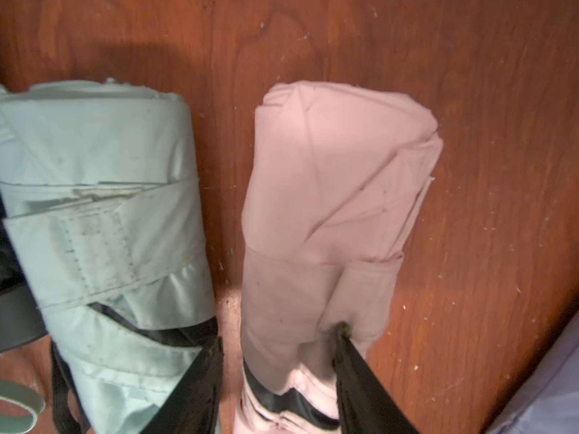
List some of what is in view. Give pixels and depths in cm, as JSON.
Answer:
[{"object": "brown wooden table", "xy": [470, 113], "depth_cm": 11.8}]

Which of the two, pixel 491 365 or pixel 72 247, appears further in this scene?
pixel 491 365

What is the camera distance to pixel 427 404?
14.7cm

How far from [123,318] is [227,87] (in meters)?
0.097

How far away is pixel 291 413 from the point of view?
0.093 metres

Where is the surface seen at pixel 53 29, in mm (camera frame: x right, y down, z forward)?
(-98, -73, 97)

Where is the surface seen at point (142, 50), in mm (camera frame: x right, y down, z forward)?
(-63, -67, 101)

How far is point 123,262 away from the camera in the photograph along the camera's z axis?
3.25 inches

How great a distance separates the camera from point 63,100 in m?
0.073

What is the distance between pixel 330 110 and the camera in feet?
0.248

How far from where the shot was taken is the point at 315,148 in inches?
3.07

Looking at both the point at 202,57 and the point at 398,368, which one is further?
the point at 398,368

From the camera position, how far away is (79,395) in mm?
100

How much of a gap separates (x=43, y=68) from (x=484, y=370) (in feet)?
0.862

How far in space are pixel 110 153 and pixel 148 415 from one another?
0.104 m

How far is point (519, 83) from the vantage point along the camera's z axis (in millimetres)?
118

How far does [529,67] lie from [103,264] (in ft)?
0.644

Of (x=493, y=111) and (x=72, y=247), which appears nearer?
(x=72, y=247)
